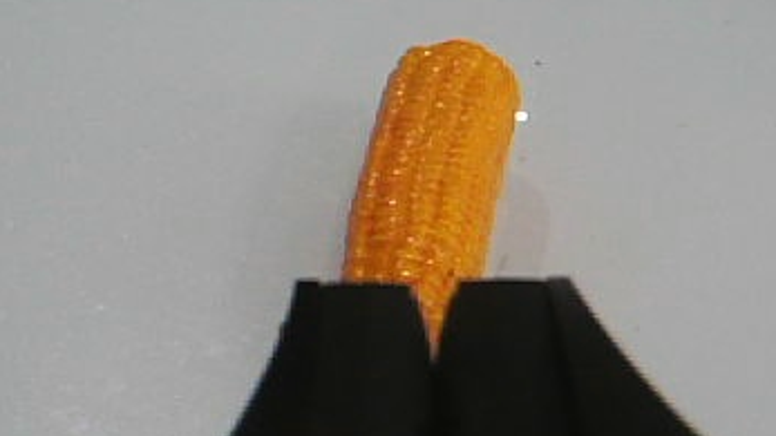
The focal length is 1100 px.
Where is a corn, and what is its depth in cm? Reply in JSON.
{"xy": [437, 146], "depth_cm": 32.9}
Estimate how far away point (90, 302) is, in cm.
33.0
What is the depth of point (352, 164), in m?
0.39
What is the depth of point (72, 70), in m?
0.43
